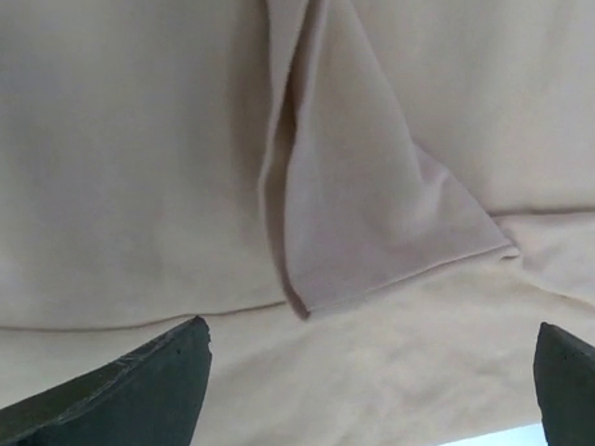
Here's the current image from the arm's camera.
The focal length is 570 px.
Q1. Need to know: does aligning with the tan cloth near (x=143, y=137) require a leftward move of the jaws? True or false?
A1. true

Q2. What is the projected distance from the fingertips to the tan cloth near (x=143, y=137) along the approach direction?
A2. about 47 mm

